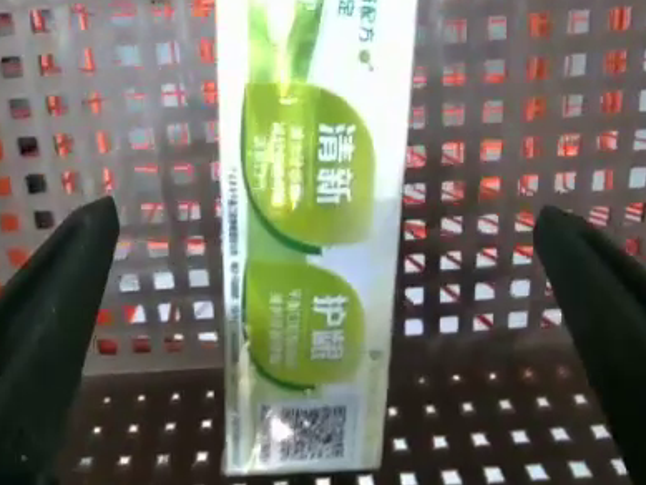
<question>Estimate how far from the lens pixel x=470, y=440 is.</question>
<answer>15.3 centimeters</answer>
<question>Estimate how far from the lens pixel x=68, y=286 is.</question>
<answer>9.1 centimeters</answer>
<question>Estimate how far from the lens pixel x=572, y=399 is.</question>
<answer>16.5 centimeters</answer>
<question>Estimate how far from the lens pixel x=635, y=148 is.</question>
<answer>16.1 centimeters</answer>
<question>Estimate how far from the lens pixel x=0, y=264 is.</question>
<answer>16.3 centimeters</answer>
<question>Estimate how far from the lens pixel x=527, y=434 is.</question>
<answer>15.4 centimeters</answer>
